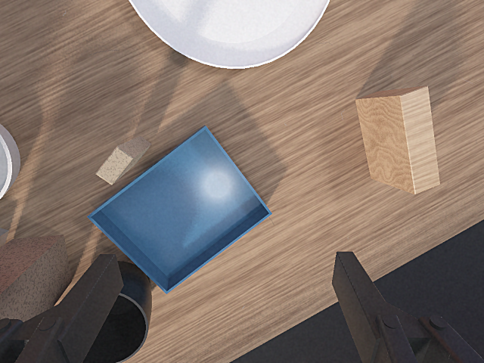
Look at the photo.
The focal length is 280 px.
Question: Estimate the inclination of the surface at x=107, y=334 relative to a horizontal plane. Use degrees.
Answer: 83

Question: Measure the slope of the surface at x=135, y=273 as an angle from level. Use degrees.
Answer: 80

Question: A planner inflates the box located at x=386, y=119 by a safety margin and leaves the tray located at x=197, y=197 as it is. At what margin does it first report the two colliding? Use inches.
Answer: 5.4

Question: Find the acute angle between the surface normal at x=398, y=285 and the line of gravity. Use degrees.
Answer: 90

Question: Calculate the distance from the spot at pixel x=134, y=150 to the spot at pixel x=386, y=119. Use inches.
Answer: 9.5

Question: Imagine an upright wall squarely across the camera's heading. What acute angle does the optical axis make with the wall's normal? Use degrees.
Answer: 73

